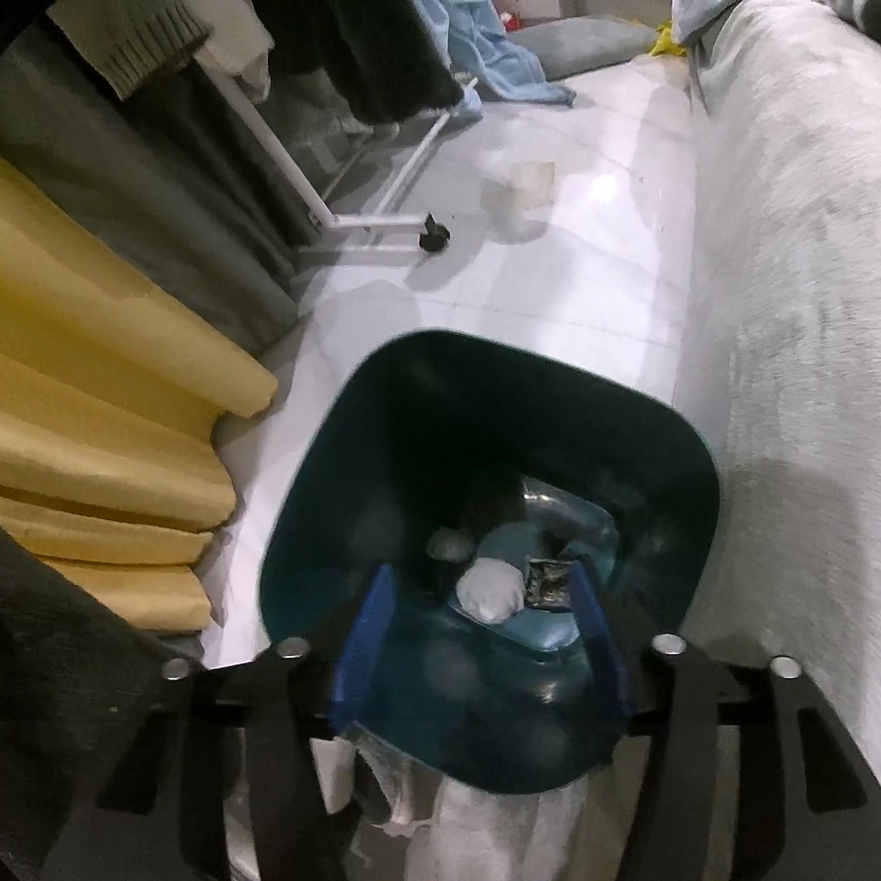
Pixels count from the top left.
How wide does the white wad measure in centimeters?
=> 7.1
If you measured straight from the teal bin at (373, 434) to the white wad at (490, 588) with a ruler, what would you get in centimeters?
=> 23.1
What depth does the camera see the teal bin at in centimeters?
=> 27.5
